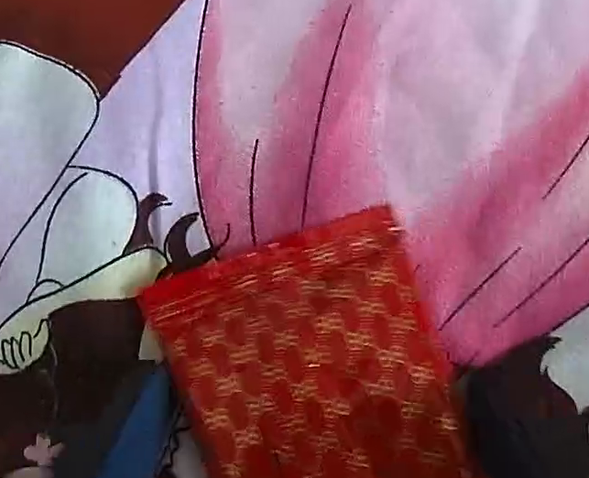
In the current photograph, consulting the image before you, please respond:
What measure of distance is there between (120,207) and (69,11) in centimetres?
6.4

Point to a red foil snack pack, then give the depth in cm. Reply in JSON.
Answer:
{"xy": [344, 450], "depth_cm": 10.4}

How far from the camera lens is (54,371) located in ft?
0.37

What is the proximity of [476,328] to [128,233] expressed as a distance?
7.9 centimetres

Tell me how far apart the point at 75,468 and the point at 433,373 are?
0.07 meters

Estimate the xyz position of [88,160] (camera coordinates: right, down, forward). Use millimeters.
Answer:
(-48, -18, 125)

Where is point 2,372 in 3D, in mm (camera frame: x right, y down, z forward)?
(-67, 31, 114)

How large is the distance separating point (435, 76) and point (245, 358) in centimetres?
8.2

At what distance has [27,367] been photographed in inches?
4.49

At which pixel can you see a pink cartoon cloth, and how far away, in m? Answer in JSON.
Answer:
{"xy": [409, 38], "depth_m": 0.137}

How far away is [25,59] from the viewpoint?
0.438ft

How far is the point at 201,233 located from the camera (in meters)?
0.12

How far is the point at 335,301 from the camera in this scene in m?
0.11

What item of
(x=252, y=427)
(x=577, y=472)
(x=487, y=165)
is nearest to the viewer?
(x=577, y=472)

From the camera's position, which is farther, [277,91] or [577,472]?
[277,91]

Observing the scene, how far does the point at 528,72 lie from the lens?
0.444 feet

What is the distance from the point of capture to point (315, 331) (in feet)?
0.37

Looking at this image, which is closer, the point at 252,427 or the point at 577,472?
the point at 577,472

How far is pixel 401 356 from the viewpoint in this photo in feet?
0.36
